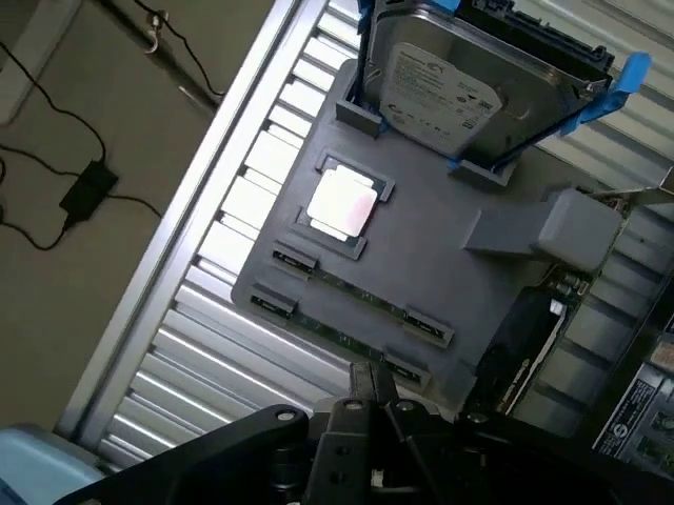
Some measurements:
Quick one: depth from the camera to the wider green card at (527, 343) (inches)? Roughly 9.6 in
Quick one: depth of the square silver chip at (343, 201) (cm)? Roughly 29.8 cm
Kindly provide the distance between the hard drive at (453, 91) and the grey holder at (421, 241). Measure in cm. Roughly 12.6 cm
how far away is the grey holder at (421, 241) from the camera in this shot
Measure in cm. Roughly 31.2 cm
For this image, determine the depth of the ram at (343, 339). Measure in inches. Roughly 12.4 in
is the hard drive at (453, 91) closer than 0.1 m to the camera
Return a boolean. False
